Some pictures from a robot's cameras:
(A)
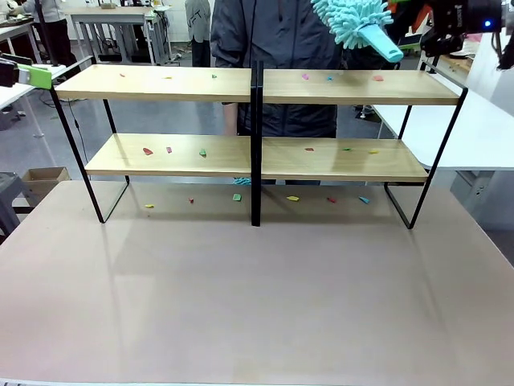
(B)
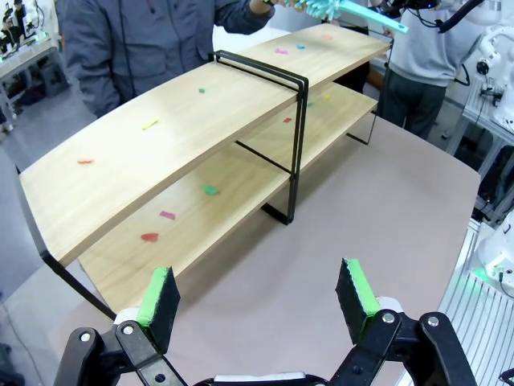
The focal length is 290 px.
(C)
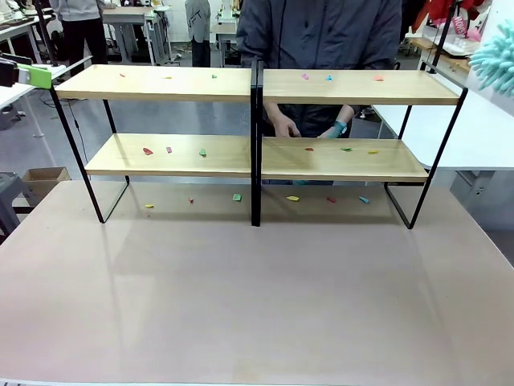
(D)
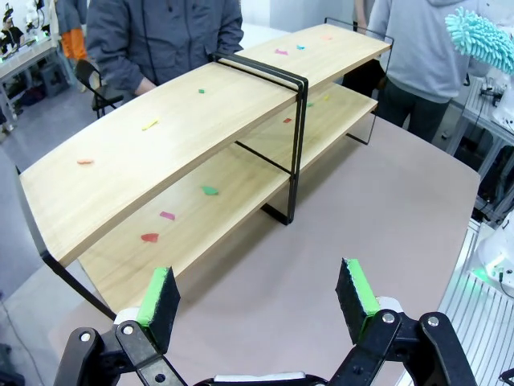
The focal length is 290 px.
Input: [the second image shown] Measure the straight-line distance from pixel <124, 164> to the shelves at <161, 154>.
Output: Close to 0.048 meters.
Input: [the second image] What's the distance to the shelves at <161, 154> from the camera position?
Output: Somewhere near 0.331 meters.
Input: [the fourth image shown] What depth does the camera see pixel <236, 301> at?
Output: About 0.556 meters.
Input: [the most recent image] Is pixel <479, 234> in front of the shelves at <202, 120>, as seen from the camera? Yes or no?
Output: No.
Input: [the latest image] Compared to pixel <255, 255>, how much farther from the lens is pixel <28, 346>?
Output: by 0.445 meters
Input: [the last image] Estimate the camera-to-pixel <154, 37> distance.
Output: Approximately 0.690 meters.
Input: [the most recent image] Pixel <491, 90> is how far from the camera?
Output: Looks like 1.558 meters.
